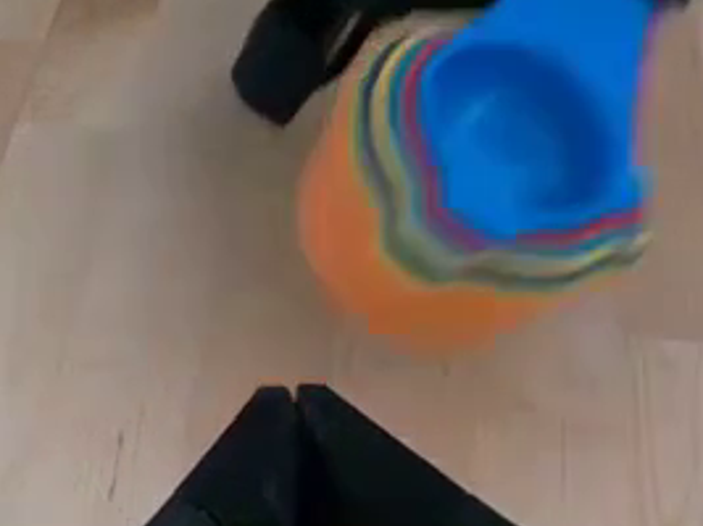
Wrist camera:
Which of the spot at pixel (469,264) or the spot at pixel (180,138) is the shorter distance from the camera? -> The spot at pixel (469,264)
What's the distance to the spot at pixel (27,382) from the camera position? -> Approx. 0.279 m
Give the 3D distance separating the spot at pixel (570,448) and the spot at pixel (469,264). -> Approx. 0.097 m
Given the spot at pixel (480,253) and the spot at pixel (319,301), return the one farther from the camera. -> The spot at pixel (319,301)
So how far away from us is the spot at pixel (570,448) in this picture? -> Approx. 0.284 m
